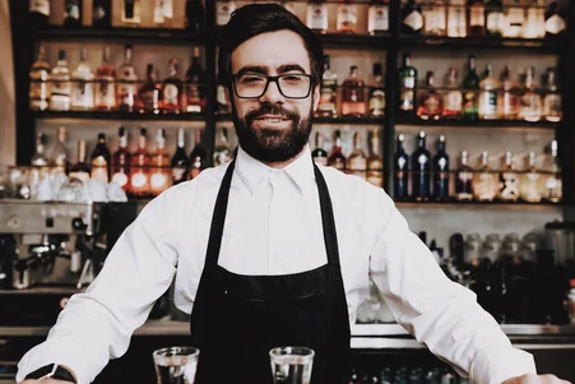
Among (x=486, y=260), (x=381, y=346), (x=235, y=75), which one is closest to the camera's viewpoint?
(x=235, y=75)

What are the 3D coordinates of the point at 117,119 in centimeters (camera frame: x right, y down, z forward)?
(-93, -40, 302)

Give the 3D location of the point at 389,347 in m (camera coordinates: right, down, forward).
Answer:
(0.45, 0.69, 2.40)

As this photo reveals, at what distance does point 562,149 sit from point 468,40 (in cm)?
82

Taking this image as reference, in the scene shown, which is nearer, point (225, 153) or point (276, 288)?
point (276, 288)

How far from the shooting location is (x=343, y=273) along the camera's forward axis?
147 cm

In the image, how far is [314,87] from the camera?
140cm

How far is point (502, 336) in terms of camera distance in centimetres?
106

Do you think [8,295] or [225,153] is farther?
[225,153]

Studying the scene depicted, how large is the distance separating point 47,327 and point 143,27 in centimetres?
158

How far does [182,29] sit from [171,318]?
1.49 meters

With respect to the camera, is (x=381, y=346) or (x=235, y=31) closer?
(x=235, y=31)

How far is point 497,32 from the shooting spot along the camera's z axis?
298 centimetres

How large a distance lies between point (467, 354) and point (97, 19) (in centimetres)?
265

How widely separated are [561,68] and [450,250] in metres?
1.20

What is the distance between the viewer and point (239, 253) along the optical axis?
4.80 ft

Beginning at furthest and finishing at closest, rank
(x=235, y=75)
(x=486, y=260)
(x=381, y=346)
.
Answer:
(x=486, y=260)
(x=381, y=346)
(x=235, y=75)

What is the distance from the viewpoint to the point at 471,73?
3077 mm

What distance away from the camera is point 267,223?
1473 mm

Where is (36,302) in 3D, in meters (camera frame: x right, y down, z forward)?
(-1.11, 0.49, 2.43)

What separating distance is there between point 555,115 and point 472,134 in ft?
1.46

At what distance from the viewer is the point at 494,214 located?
3.14 meters

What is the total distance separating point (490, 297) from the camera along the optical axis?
2.64 m
